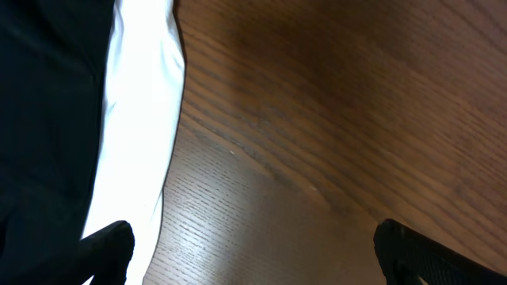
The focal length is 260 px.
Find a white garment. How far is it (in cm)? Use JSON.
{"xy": [139, 119], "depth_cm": 21.3}
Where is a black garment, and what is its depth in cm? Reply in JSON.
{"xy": [40, 119], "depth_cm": 20.2}
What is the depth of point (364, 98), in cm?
22.3
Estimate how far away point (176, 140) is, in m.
0.225
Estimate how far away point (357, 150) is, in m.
0.229
